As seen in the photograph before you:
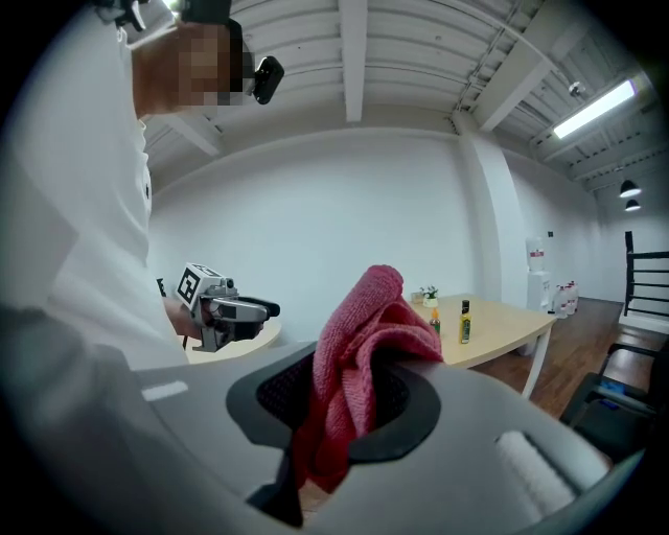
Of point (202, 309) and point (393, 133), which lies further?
point (393, 133)

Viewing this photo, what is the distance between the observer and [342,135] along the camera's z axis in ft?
4.879

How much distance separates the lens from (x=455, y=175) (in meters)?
1.413

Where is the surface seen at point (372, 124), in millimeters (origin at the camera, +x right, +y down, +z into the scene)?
(407, -1554, 1385)

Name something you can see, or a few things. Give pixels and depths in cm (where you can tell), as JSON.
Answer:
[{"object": "pink cloth", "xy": [365, 323]}, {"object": "dark cap", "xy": [465, 305], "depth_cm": 59.8}]

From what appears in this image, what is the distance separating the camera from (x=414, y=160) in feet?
4.745

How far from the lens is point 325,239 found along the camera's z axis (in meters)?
1.501

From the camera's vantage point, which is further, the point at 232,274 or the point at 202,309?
the point at 232,274

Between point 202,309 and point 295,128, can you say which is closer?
point 202,309

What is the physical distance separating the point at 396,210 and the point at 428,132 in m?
1.111

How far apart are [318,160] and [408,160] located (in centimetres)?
98.1

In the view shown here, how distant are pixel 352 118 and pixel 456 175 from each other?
1324 millimetres

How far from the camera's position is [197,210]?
5.280 feet

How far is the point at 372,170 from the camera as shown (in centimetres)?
147.6

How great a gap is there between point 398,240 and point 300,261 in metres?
0.976

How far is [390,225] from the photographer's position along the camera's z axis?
146.2cm

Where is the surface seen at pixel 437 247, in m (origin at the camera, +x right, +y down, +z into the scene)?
(1.025, -0.179, 1.429)

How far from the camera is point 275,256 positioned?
5.028 ft
